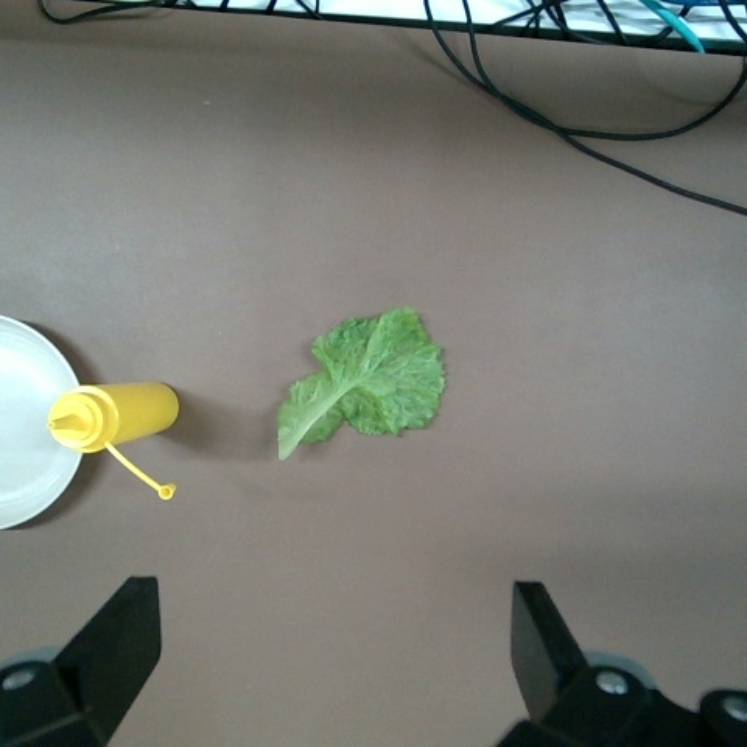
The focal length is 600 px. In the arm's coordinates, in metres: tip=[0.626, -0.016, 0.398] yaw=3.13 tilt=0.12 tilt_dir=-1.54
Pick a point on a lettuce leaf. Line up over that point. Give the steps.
Lettuce leaf: at (382, 382)
Going straight down, the gripper lands at: (368, 441)
Offset right in the picture: about 0.014 m
Offset up in the picture: about 0.055 m
Picture right, in the arm's axes = (cos(yaw), sin(yaw)) = (cos(3.13), sin(3.13)) = (-1.000, 0.012)
Picture up, in the arm's axes = (-sin(yaw), cos(yaw)) = (-0.012, -1.000)
Move = offset right * picture right + offset up * picture up = 0.014 * (-1.000, 0.012) + 0.055 * (-0.012, -1.000) = (-0.015, -0.055) m
Target = tip + move = (0.626, -0.016) + (-0.015, -0.055) = (0.611, -0.071) m
Length of the move = sqrt((-0.015)^2 + (-0.055)^2) = 0.057 m
Already lined up (within 0.02 m)? 0.057 >= 0.02, so no
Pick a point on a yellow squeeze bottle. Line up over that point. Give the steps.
Yellow squeeze bottle: at (91, 419)
Going straight down, the gripper lands at: (368, 441)
Offset right in the picture: about -0.185 m
Offset up in the picture: about 0.035 m
Picture right, in the arm's axes = (cos(yaw), sin(yaw)) = (cos(3.13), sin(3.13)) = (-1.000, 0.012)
Picture up, in the arm's axes = (-sin(yaw), cos(yaw)) = (-0.012, -1.000)
Move = offset right * picture right + offset up * picture up = -0.185 * (-1.000, 0.012) + 0.035 * (-0.012, -1.000) = (0.185, -0.037) m
Target = tip + move = (0.626, -0.016) + (0.185, -0.037) = (0.811, -0.053) m
Length of the move = sqrt(0.185^2 + (-0.037)^2) = 0.189 m
Already lined up (within 0.02 m)? 0.189 >= 0.02, so no
